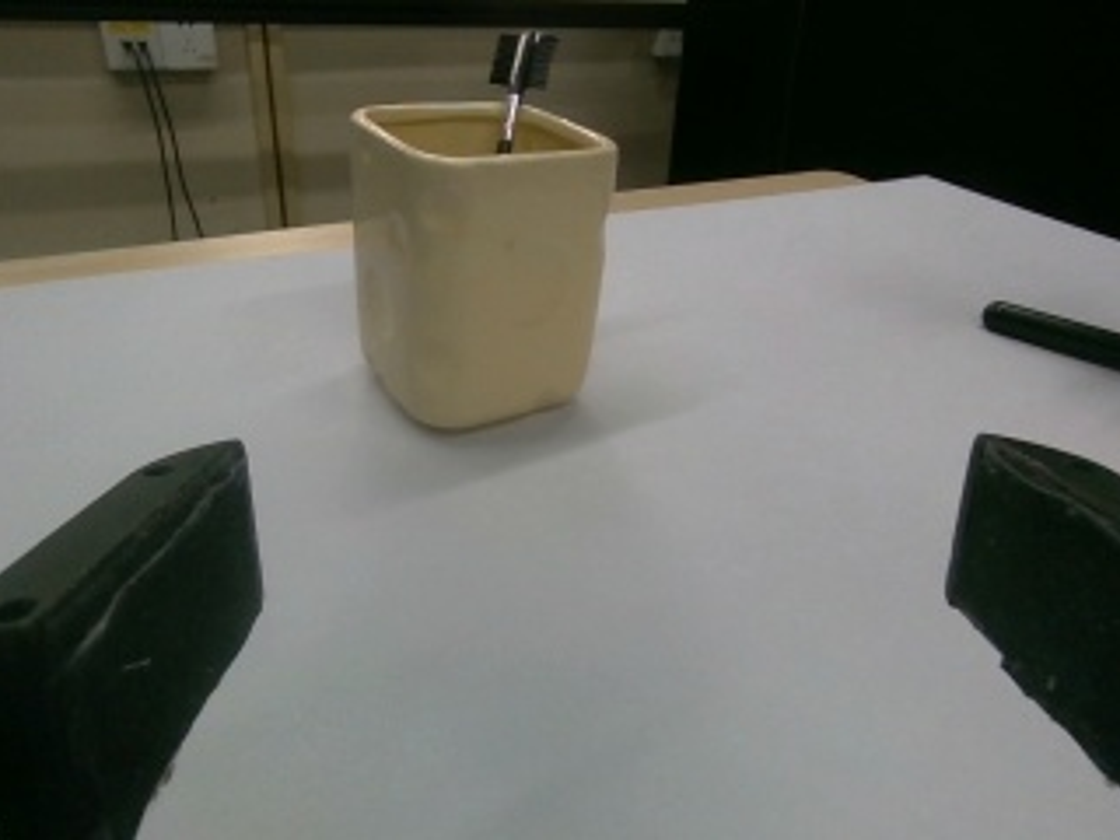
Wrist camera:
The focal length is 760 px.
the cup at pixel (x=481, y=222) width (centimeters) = 9
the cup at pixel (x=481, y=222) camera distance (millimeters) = 251
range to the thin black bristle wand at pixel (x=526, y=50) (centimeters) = 31
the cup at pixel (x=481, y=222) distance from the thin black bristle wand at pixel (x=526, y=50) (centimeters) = 11
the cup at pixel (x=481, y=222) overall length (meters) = 0.13
